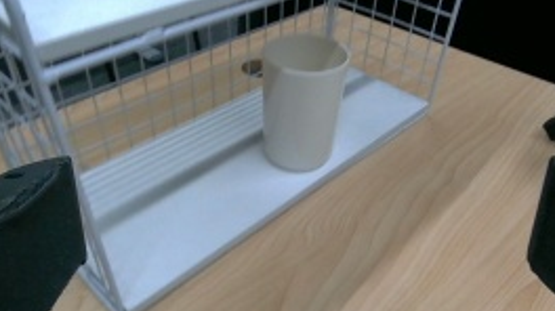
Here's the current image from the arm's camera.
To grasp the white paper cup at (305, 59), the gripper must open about 6.2cm.
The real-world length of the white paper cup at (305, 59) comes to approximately 11.9cm.
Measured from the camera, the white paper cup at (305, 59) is 40.6cm away.
